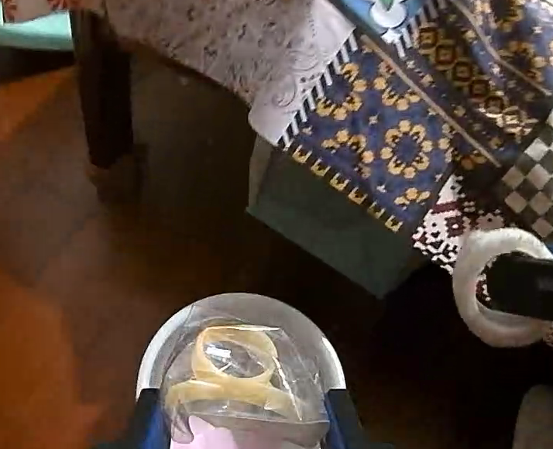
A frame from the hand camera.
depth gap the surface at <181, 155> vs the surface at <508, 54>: 41.6 centimeters
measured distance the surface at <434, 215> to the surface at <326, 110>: 11.9 centimeters
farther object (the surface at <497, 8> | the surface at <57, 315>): the surface at <57, 315>
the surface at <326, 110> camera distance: 31.2 centimeters
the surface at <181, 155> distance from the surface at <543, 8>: 55.7 centimeters
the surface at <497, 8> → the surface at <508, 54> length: 3.9 centimeters
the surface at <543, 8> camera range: 31.6 centimeters
